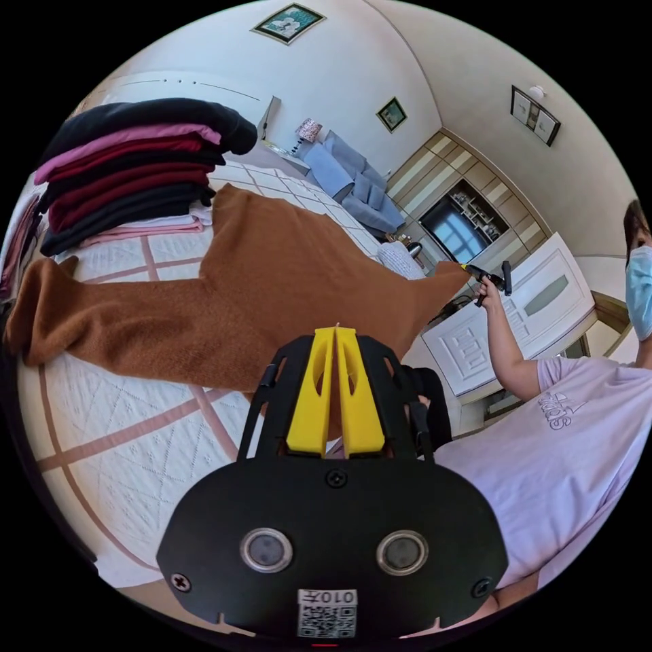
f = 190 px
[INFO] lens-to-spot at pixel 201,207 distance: 0.285 m.
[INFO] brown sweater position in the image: 272,272
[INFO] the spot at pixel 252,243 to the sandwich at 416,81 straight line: Not in this picture.
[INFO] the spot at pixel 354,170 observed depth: 2.378 m.
